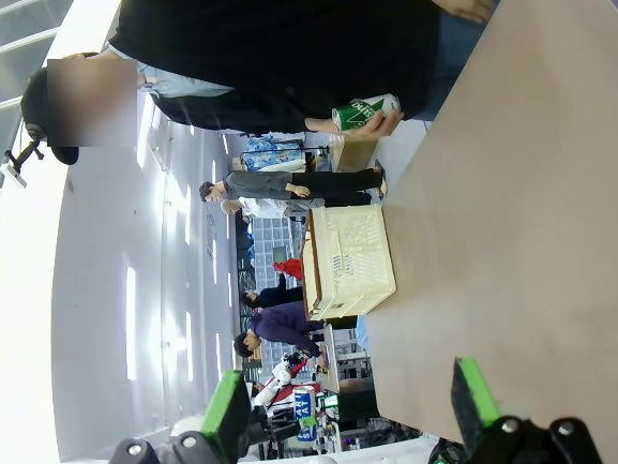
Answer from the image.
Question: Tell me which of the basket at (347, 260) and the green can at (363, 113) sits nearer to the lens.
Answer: the green can

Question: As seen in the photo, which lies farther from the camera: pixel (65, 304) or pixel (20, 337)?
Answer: pixel (65, 304)

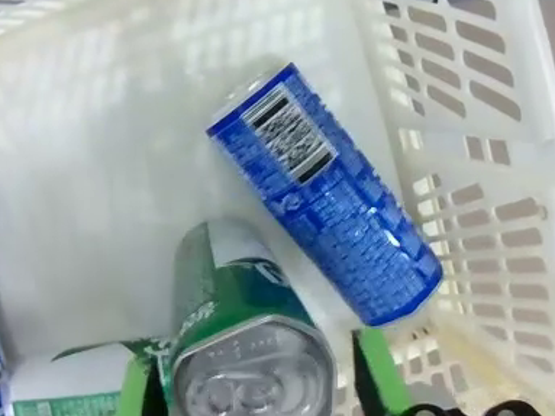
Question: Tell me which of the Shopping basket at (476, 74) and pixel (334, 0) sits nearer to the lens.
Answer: the Shopping basket at (476, 74)

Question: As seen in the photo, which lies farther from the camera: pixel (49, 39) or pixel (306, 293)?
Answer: pixel (306, 293)

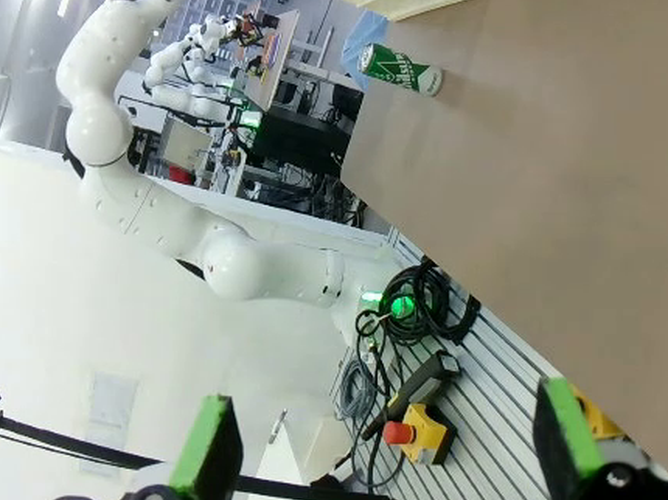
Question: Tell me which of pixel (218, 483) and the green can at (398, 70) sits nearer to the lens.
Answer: pixel (218, 483)

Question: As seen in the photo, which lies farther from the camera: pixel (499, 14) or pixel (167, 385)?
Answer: pixel (167, 385)

